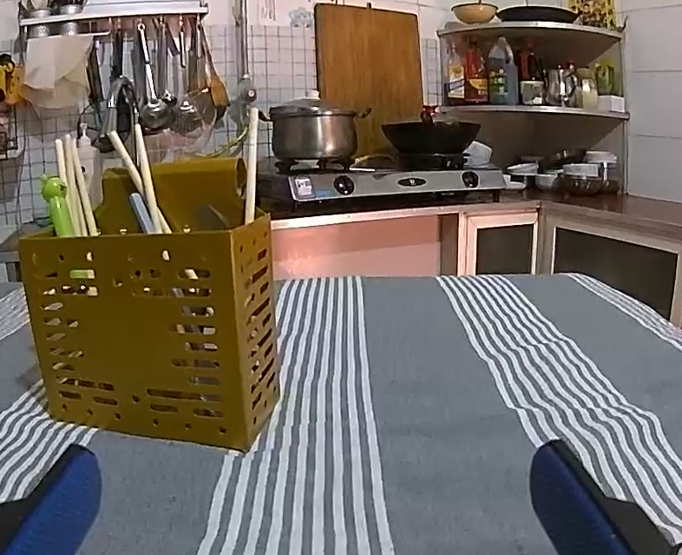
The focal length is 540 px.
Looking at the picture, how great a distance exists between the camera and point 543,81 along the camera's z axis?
6.226 feet

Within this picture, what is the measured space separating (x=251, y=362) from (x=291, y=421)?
0.172 feet

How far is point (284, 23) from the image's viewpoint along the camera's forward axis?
1.720 metres

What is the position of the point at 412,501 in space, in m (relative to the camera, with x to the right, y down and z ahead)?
(0.037, 0.112, 0.250)

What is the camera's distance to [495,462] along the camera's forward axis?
277 millimetres

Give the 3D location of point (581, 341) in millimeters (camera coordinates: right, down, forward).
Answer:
(212, 55, 433)

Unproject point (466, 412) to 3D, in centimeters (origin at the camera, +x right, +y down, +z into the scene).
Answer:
(8.3, 8.7, 33.5)

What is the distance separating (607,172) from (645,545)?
207.0 cm

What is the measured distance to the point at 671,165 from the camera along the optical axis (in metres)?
1.678

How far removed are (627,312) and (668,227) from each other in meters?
0.910

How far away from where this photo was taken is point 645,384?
13.59 inches

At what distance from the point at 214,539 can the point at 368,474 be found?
0.091m

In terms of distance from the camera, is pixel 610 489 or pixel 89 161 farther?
pixel 89 161

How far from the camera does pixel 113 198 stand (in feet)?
1.185

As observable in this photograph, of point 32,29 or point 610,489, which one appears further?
point 32,29

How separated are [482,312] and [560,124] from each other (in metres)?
1.894

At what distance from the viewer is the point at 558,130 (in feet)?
6.913

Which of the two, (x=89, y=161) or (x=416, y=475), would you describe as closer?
(x=416, y=475)

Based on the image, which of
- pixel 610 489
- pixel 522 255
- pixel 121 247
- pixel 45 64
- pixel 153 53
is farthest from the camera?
pixel 522 255

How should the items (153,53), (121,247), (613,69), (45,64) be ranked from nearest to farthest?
1. (121,247)
2. (45,64)
3. (153,53)
4. (613,69)

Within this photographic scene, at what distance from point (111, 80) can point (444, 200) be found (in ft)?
3.527

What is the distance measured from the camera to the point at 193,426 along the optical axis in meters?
0.307

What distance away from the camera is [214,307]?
28.7 centimetres
